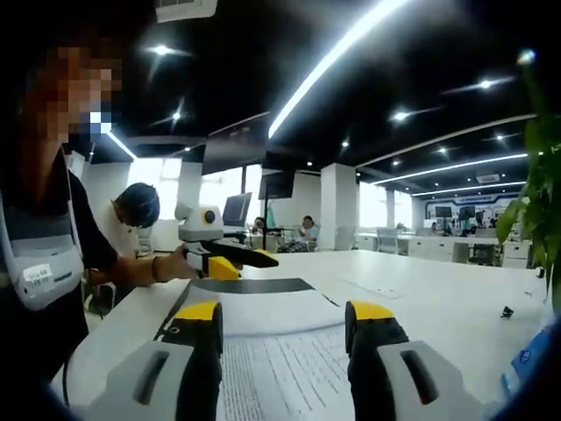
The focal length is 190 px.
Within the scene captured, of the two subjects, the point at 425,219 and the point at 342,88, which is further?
the point at 425,219

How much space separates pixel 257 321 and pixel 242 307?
0.063 metres

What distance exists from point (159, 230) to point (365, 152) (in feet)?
18.077

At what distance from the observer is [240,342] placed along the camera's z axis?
7.90 inches

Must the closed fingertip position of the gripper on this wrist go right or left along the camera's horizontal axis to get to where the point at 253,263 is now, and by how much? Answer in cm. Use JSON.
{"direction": "left", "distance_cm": 5.9}

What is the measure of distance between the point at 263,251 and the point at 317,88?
285.3cm

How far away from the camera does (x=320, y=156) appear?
451.6cm

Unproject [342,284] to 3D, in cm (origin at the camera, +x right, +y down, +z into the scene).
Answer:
(16.4, 19.2, 48.5)

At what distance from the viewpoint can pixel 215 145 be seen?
1254 mm

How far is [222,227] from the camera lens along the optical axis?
1.066 ft

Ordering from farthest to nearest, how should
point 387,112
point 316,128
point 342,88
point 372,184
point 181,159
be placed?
point 372,184, point 181,159, point 316,128, point 387,112, point 342,88

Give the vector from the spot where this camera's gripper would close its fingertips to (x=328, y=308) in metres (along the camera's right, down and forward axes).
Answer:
(0.075, 0.125, 0.200)

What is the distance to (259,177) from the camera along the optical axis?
4.891 m

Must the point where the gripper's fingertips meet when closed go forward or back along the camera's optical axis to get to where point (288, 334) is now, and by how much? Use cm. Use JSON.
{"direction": "forward", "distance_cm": 10.4}

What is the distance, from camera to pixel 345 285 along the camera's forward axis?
474 mm

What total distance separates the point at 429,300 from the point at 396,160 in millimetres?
5031

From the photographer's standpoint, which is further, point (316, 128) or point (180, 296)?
point (316, 128)

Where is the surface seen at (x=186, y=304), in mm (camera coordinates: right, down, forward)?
(-188, 169, 292)

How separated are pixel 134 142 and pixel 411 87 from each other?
5.685m

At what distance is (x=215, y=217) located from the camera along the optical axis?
310mm

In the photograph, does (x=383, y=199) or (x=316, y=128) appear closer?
(x=316, y=128)

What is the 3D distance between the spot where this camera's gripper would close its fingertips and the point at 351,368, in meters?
0.075

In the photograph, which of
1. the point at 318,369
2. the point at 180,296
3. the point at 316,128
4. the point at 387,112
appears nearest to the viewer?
the point at 318,369

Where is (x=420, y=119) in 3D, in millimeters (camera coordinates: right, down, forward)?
(2539, -1813, 2410)

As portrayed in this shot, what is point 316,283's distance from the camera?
1.640 ft

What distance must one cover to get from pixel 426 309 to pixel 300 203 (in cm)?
502.9

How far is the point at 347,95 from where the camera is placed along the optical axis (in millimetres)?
2318
